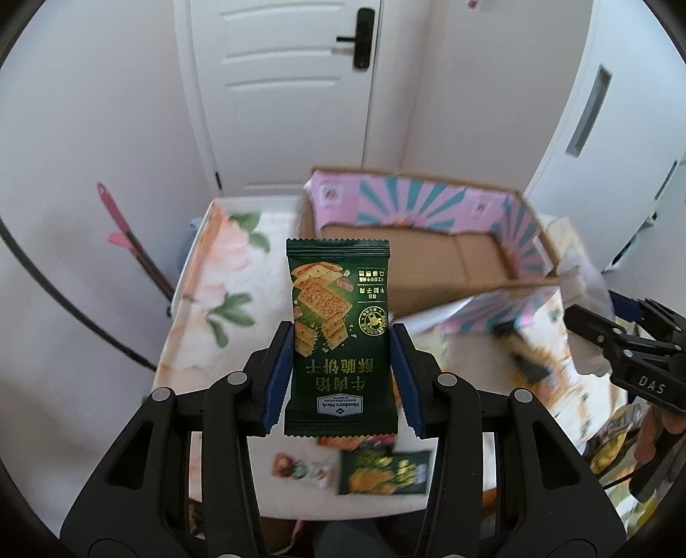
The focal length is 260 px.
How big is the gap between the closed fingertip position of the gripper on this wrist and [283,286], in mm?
208

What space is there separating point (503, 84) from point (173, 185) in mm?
1162

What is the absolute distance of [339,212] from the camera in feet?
1.18

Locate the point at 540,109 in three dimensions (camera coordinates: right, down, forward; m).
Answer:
(0.348, -0.268, 0.308)

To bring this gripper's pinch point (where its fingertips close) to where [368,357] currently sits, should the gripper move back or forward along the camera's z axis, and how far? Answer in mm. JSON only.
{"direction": "back", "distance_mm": 22}

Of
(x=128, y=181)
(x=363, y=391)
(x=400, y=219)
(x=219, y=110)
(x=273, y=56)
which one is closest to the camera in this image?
(x=363, y=391)

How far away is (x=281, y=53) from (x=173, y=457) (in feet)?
3.75

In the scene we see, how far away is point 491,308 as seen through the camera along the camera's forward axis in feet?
0.84

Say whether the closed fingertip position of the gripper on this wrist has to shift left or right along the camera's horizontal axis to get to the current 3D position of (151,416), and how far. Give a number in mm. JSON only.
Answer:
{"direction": "left", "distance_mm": 55}

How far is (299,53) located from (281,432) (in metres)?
1.13

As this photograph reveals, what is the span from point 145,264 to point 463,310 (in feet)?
1.94

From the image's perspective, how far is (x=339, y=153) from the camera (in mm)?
1176

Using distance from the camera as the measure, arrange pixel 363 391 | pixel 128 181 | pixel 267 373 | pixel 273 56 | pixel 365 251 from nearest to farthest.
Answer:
1. pixel 267 373
2. pixel 363 391
3. pixel 365 251
4. pixel 128 181
5. pixel 273 56

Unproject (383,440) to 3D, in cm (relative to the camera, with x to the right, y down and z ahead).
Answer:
(3.8, 16.9, 20.6)

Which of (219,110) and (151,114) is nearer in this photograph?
(151,114)

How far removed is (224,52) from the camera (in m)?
0.72

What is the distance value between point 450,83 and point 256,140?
0.86m

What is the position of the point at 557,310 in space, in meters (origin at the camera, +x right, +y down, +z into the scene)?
(0.347, 0.080, 0.318)

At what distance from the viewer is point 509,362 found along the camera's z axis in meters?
0.27

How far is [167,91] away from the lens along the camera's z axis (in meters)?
0.69

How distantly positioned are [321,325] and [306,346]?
0.038 feet

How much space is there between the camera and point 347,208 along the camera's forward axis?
355 mm

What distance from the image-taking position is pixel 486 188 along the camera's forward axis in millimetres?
326

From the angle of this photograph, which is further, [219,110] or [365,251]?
[219,110]

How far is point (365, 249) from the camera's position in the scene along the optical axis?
0.407 ft

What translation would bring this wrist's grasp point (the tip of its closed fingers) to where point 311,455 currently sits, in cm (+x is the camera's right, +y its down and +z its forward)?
(-3.0, 15.4, 7.5)
